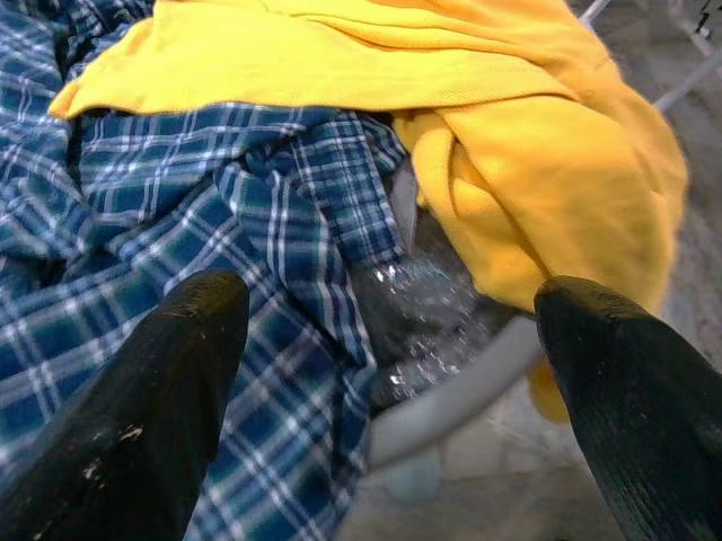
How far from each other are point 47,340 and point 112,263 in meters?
0.032

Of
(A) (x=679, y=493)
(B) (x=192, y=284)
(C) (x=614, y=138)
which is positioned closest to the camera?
(A) (x=679, y=493)

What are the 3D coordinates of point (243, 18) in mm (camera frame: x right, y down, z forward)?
(-57, -119, 215)

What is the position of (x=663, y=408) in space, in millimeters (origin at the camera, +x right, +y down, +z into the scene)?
(42, 19, 64)

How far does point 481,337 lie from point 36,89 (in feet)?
0.774

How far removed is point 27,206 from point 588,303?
18.9 centimetres

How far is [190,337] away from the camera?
0.072 meters

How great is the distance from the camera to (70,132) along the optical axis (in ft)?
0.642

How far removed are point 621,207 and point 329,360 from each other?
0.363 ft

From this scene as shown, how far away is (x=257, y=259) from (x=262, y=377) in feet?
0.132

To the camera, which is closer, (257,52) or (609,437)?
(609,437)

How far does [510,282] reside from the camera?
0.162 metres

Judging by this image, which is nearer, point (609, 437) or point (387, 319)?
point (609, 437)

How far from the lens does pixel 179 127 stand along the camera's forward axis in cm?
18.2

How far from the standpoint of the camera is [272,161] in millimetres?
175

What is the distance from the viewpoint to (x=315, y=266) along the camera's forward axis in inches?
6.36

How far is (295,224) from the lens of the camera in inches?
6.38

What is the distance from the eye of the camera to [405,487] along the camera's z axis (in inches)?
25.25

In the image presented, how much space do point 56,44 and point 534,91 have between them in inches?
9.69

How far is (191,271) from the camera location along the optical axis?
15.7cm

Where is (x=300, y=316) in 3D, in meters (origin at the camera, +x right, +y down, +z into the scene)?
(-0.022, 0.016, 0.160)

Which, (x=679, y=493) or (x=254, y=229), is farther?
(x=254, y=229)

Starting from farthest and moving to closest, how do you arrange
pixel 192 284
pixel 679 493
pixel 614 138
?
1. pixel 614 138
2. pixel 192 284
3. pixel 679 493
